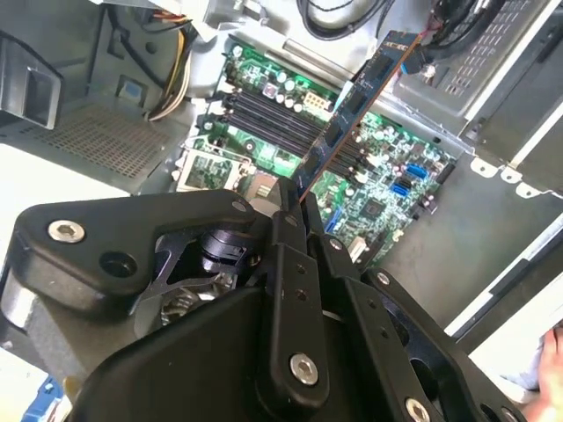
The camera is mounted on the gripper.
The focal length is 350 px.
Hey, which is nearer the camera, the spot at x=530, y=118 or the spot at x=525, y=285?
Answer: The spot at x=525, y=285.
Camera distance of the spot at x=312, y=304?
Answer: Approx. 81 mm.
Find the distance between the spot at x=530, y=118 and the spot at x=312, y=304.
Answer: Approx. 307 mm.
What distance separates the spot at x=113, y=331 from the camera?
Answer: Approx. 66 mm.
Depth to the spot at x=33, y=297, please.
Answer: Approx. 65 mm.
What is the depth value of the spot at x=339, y=381?
Answer: Approx. 71 mm.
what is distance of the spot at x=253, y=98 to the camera
Answer: Approx. 314 mm.
